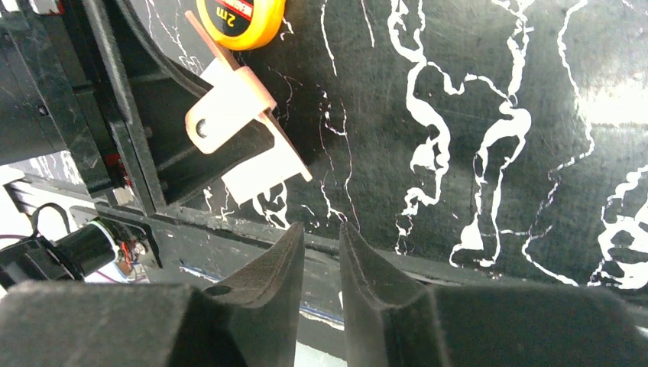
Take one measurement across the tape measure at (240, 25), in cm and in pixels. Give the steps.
True span ~ 5.1 cm
Edges: (203, 25), (280, 25)
Apparent span = 280 - 203 = 77 px
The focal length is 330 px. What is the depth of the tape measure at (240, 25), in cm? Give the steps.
Depth = focal length * true span / apparent span = 330 * 5.1 / 77 = 21.9 cm
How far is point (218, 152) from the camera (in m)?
0.180
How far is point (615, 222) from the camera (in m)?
0.169
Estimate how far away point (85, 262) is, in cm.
42.8
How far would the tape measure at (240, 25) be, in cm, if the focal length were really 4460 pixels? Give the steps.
Depth = focal length * true span / apparent span = 4460 * 5.1 / 77 = 295.4 cm
